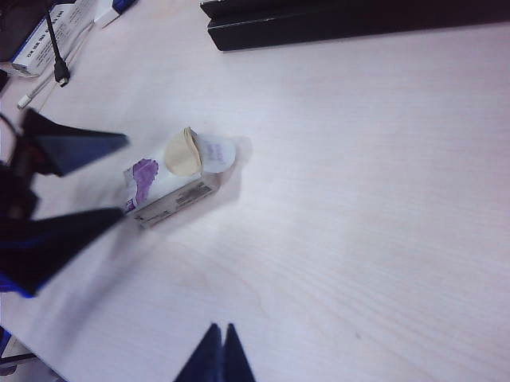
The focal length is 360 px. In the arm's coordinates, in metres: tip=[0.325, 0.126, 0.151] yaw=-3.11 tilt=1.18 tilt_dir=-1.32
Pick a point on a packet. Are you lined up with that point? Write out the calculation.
Packet: pixel (171, 184)
Where the gripper would land if it went straight down: (359, 381)
Error right in the picture: about -0.118 m
Error up in the picture: about 0.135 m
Picture right, in the arm's axes = (cos(yaw), sin(yaw)) = (cos(-3.11), sin(-3.11)) = (-1.000, -0.032)
Picture up, in the arm's axes = (-sin(yaw), cos(yaw)) = (0.032, -1.000)
Move = error right * picture right + error up * picture up = -0.118 * (-1.000, -0.032) + 0.135 * (0.032, -1.000) = (0.122, -0.131) m
Target = tip + move = (0.325, 0.126) + (0.122, -0.131) = (0.447, -0.005) m
Length of the move = sqrt(0.122^2 + (-0.131)^2) = 0.179 m
Lined up (within 0.02 m)? 0.179 >= 0.02, so no
